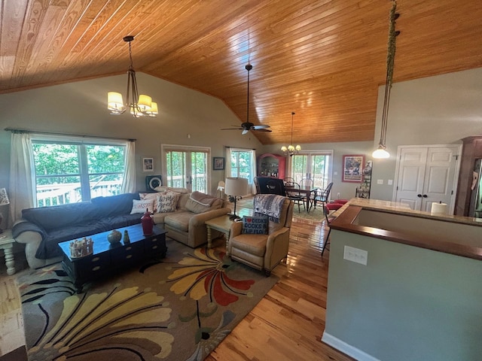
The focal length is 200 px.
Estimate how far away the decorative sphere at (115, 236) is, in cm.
264.6
